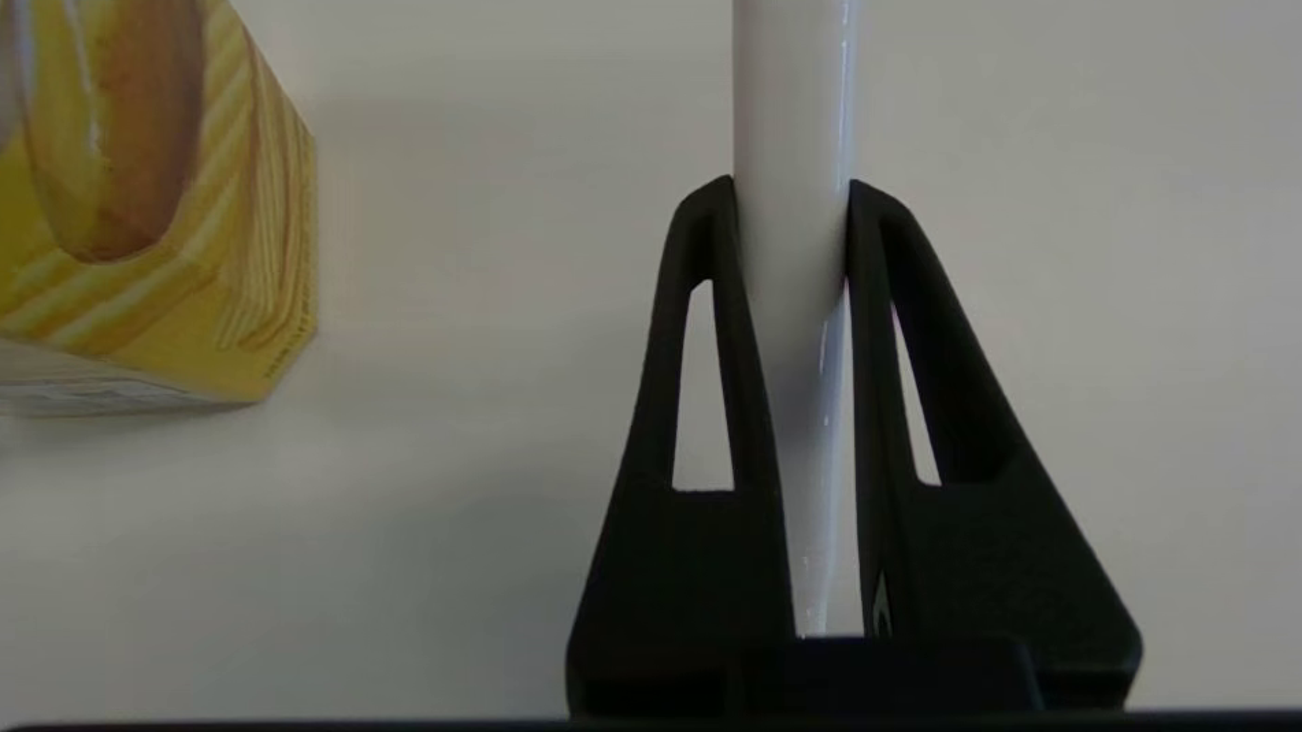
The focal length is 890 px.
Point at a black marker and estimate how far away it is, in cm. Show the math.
Location: (796, 88)
Edge pixels: (737, 188), (848, 190)
Apparent size = √((848 - 737)² + (190 - 188)²) = 111 px
Physical size ≈ 1.4 cm
Distance = focal length × physical size / apparent size = 890 × 1.4 / 111 = 11.2 cm
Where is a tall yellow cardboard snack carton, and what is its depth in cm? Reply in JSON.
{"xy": [75, 88], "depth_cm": 8.1}
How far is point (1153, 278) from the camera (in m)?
0.216
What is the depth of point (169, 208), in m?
0.102
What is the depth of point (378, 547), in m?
0.165
